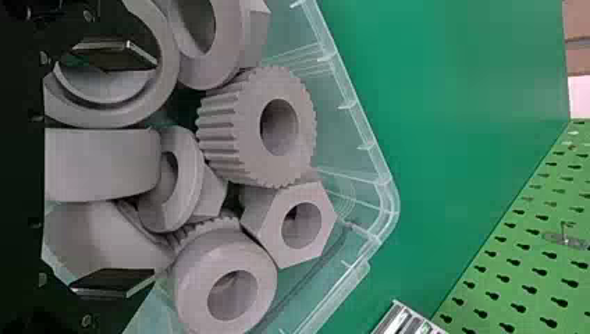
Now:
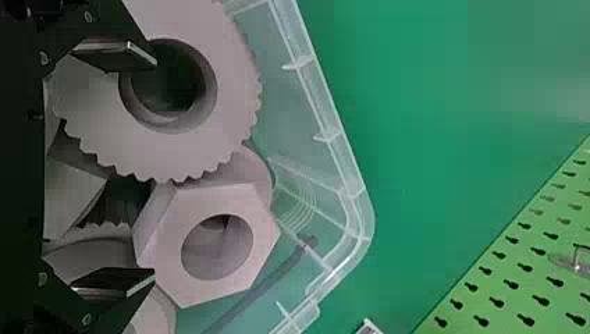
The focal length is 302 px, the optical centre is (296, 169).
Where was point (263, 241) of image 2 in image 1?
[328, 219]
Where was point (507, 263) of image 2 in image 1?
[508, 245]
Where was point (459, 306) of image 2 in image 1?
[472, 286]
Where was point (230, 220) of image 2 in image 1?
[298, 213]
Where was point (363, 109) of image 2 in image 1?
[375, 126]
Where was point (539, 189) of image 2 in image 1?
[527, 180]
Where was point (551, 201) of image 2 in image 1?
[539, 188]
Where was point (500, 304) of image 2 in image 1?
[506, 279]
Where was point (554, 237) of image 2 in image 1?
[545, 218]
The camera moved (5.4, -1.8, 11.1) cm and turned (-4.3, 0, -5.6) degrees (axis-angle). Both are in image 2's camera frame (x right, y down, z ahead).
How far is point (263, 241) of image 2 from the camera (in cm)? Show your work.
In image 1: (328, 219)
Lens distortion: small
With the camera's turn undone = (328, 219) rotated by (4.3, 0, 5.6) degrees = (324, 199)
Disparity in x = 324 - 263 = 61 px
Pixels from centre = 324 - 296 = 28 px
Depth = (focal length * move right - pixels from centre * move ahead) / disparity = (302 * 5.4 - 28 * 11.1) / 61 = (1630.8 - 310.8) / 61 = 1320 / 61 = 21.6 cm
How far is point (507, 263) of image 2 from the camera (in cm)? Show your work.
In image 1: (508, 245)
Lens distortion: small
With the camera's turn undone = (508, 245) rotated by (4.3, 0, 5.6) degrees = (497, 241)
Disparity in y = 241 - 263 = -22 px
Pixels from centre = 241 - 169 = 72 px
Depth = (focal length * move down - pixels from centre * move ahead) / disparity = (302 * (-1.8) - 72 * 11.1) / (-22) = (-543.6 - 799.2) / (-22) = -1342.8 / (-22) = 61.0 cm
